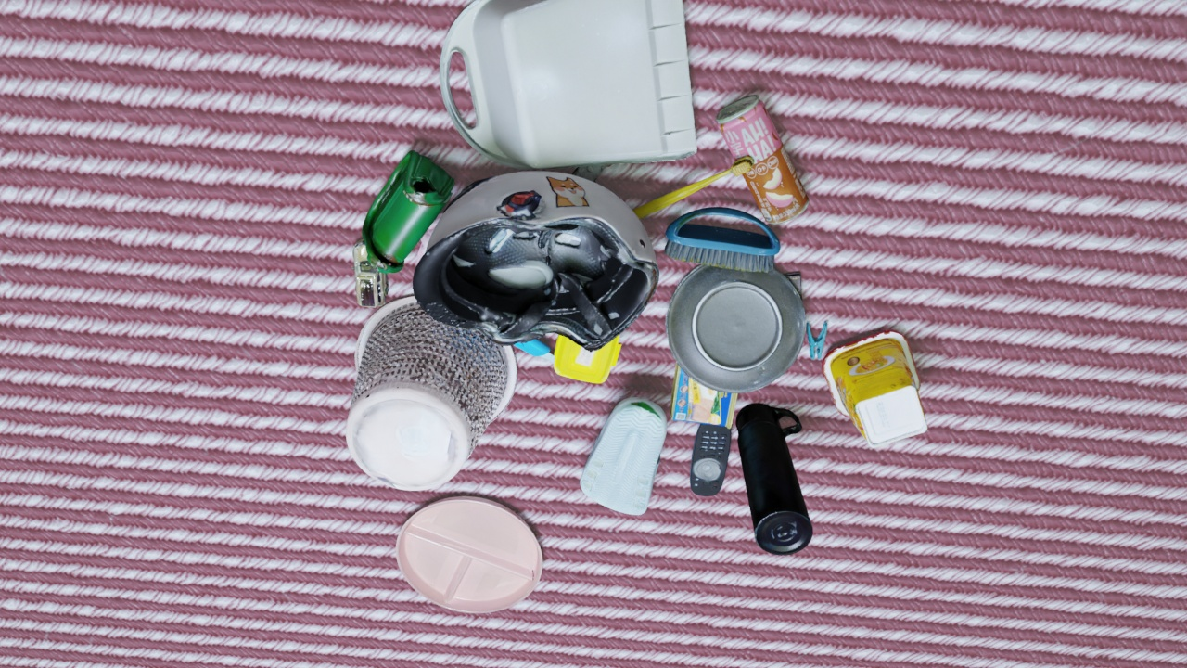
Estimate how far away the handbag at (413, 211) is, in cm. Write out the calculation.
Endpoints: (435, 163), (370, 261)
Actual span ≈ 14.1 cm
Span in pixels = √((435 - 370)² + (261 - 163)²) = 118 px
Focal length ≈ 850 px
Depth = focal length × actual span / span in pixels = 850 × 14.1 / 118 = 101.6 cm
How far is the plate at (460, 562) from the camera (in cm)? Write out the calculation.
Endpoints: (396, 554), (542, 554)
Actual span ≈ 22.7 cm
Span in pixels = 542 - 396 = 146 px
Depth = focal length × actual span / span in pixels = 850 × 22.7 / 146 = 132.2 cm
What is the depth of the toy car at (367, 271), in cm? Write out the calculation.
Endpoints: (363, 241), (368, 307)
Actual span ≈ 8.6 cm
Span in pixels = √((368 - 363)² + (307 - 241)²) = 66 px
Depth = focal length × actual span / span in pixels = 850 × 8.6 / 66 = 110.8 cm
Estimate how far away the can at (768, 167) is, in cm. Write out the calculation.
Endpoints: (733, 100), (792, 218)
Actual span ≈ 15.5 cm
Span in pixels = √((792 - 733)² + (218 - 100)²) = 132 px
Depth = focal length × actual span / span in pixels = 850 × 15.5 / 132 = 99.8 cm
